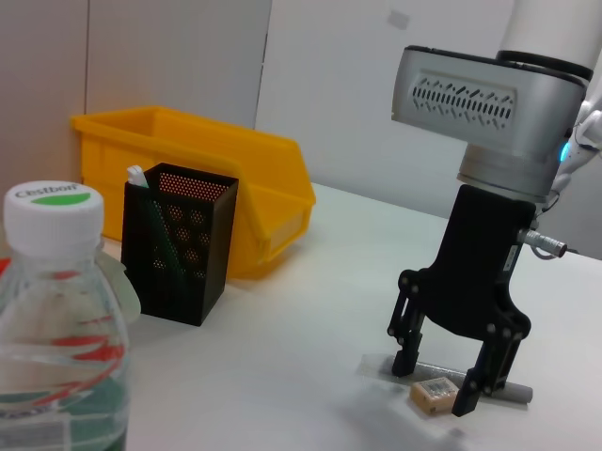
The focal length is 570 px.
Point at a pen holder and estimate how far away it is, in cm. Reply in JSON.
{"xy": [181, 242], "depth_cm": 44.5}
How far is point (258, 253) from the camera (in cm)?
52.9
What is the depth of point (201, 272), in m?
0.451
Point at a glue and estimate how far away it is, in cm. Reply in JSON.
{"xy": [513, 391], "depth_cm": 44.2}
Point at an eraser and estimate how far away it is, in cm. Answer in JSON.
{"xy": [433, 393], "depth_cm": 41.4}
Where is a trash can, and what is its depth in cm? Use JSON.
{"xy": [230, 188], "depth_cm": 46.6}
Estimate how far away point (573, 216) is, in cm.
228.6
